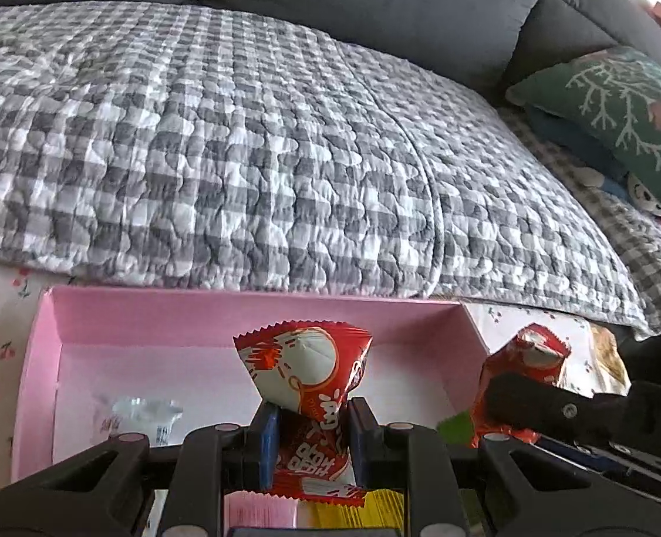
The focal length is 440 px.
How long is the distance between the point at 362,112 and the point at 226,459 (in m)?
0.359

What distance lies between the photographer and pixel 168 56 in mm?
378

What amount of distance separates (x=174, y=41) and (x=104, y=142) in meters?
0.261

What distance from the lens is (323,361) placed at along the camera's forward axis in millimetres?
137

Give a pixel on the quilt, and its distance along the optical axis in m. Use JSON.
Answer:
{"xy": [199, 143], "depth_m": 0.273}

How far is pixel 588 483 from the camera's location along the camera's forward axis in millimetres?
66

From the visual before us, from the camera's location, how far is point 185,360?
0.761 ft

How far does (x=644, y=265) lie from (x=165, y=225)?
583 millimetres

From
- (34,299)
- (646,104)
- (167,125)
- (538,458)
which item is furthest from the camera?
(646,104)

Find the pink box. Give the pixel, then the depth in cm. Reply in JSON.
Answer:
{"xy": [41, 354], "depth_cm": 16.9}

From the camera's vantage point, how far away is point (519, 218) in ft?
1.231

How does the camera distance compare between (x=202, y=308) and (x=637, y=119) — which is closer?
(x=202, y=308)

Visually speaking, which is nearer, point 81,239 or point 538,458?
point 538,458

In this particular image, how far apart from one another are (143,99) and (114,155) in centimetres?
5.7

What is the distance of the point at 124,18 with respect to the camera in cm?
47.3

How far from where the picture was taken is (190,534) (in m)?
0.056

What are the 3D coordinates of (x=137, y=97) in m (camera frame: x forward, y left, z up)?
(0.275, 0.136, 0.126)

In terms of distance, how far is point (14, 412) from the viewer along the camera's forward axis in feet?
0.570

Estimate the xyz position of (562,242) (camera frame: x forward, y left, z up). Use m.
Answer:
(0.392, -0.231, 0.030)
